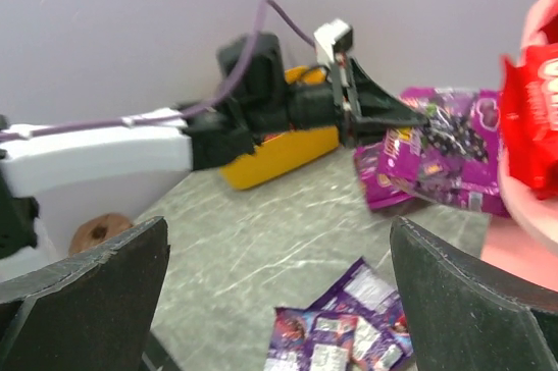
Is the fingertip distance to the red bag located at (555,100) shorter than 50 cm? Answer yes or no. Yes
